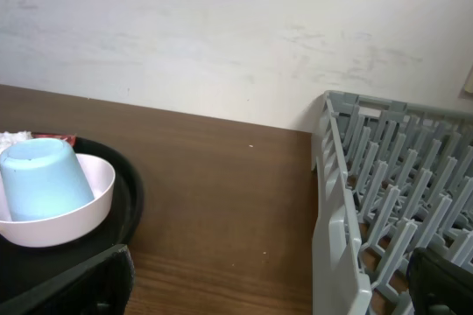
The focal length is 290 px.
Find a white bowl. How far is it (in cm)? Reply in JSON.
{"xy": [47, 232], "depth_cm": 26.5}
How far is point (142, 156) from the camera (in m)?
0.46
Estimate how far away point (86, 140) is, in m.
0.42
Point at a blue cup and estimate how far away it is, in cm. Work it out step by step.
Pixel: (47, 191)
Edge pixels: (35, 139), (54, 215)
Apparent size = sqrt((54 - 35)**2 + (215 - 139)**2) = 78 px
Physical size ~ 7.6 cm
Distance = focal length * physical size / apparent size = 290 * 7.6 / 78 = 28.3 cm
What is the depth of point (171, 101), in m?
0.62
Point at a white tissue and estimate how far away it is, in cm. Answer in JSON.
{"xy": [3, 138], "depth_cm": 38.4}
